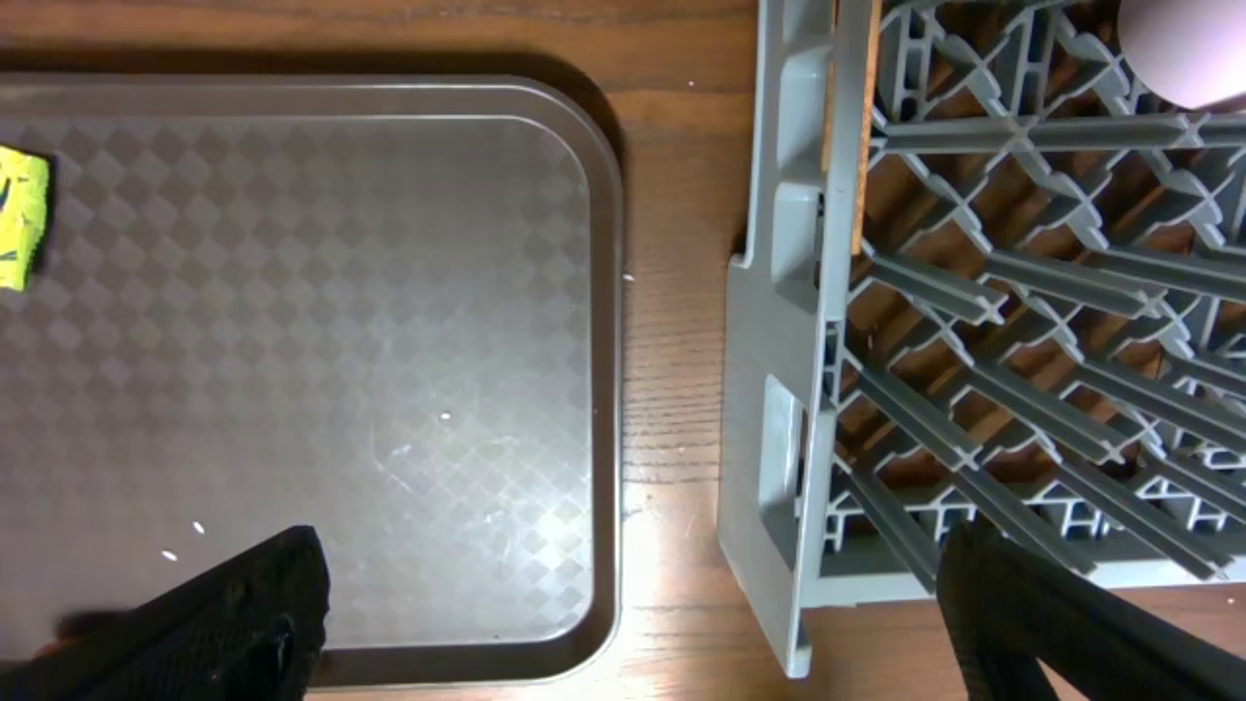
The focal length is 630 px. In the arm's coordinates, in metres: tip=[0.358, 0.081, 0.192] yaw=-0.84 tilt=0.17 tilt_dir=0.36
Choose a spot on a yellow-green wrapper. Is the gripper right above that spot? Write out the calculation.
Yellow-green wrapper: pixel (32, 211)
Spot straight below the gripper: (592, 307)
Offset right in the image ≈ -0.231 m
Offset up in the image ≈ 0.045 m
Image right, in the arm's axes = (cos(yaw), sin(yaw)) = (cos(-0.84), sin(-0.84)) = (0.667, -0.745)
Image up, in the arm's axes = (-sin(yaw), cos(yaw)) = (0.745, 0.667)
Move = offset right × image right + offset up × image up = -0.231 × (0.667, -0.745) + 0.045 × (0.745, 0.667) = (-0.121, 0.202) m
Goal = tip + move = (0.358, 0.081) + (-0.121, 0.202) = (0.237, 0.283) m
Length of the move = √((-0.121)² + 0.202²) = 0.235 m
Lined up (within 0.02 m)? 0.235 ≥ 0.02, so no
